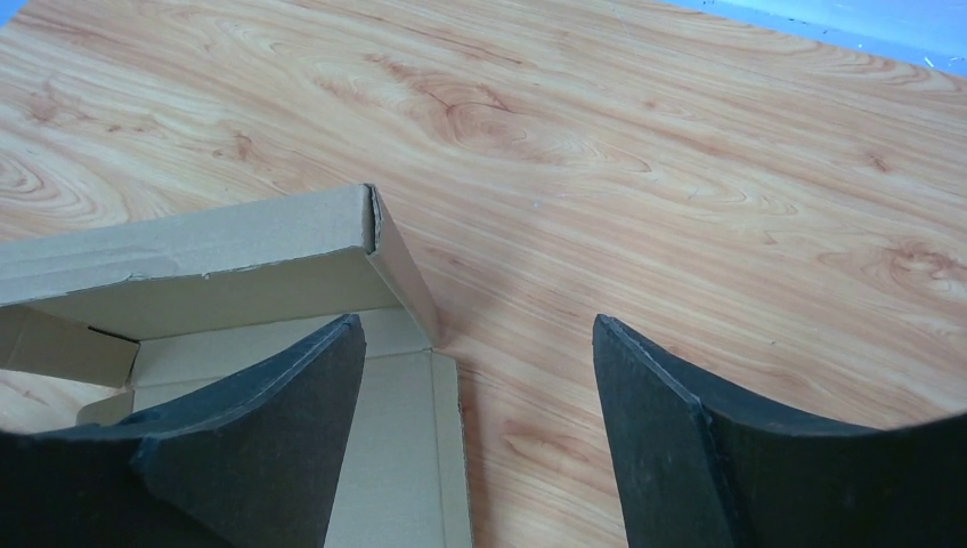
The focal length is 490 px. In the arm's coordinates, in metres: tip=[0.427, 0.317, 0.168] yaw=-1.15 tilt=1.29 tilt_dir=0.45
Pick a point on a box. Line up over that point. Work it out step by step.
Box: at (149, 305)
Where the gripper would land: (493, 402)
Gap right in the picture ≈ -0.169 m
Gap up in the picture ≈ 0.038 m
Picture right, in the arm's axes = (cos(yaw), sin(yaw)) = (cos(-1.15), sin(-1.15)) = (0.408, -0.913)
Picture up, in the arm's axes = (-sin(yaw), cos(yaw)) = (0.913, 0.408)
Move = gap right · picture right + gap up · picture up = -0.169 · (0.408, -0.913) + 0.038 · (0.913, 0.408) = (-0.034, 0.170) m
Target = tip + move = (0.427, 0.317) + (-0.034, 0.170) = (0.393, 0.487) m
Length of the move = √((-0.034)² + 0.170²) = 0.173 m
Lined up before the move (within 0.02 m)? 0.173 ≥ 0.02, so no
